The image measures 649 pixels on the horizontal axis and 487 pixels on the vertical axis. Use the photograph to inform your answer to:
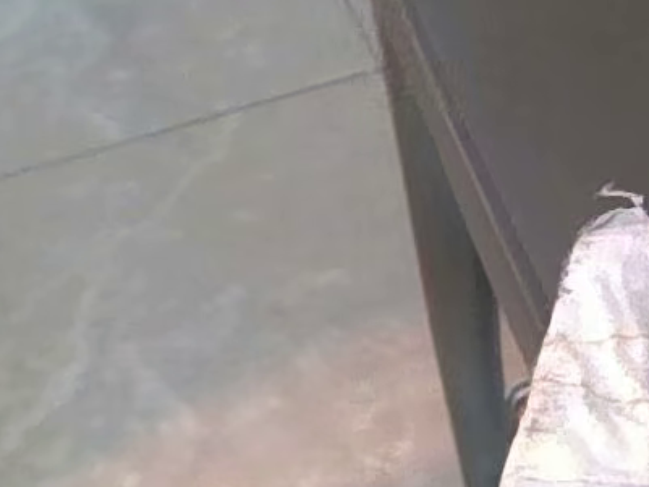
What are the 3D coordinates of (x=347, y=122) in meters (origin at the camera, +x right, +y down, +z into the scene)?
(0.033, -0.138, 1.236)

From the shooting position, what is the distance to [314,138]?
1226 millimetres

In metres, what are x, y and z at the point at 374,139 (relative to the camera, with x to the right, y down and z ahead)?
(0.063, -0.115, 1.203)

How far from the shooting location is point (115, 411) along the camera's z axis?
3.281ft

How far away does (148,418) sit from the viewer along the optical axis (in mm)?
988

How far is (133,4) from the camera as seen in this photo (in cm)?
146.4

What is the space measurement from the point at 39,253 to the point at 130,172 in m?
0.136

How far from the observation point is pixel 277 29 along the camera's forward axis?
1.382 metres

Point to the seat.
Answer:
(636, 23)

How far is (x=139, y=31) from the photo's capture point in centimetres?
142.0

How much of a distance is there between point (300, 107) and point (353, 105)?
6.2cm

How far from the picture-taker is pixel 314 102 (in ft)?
4.162

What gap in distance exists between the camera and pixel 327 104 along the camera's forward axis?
126.5 cm
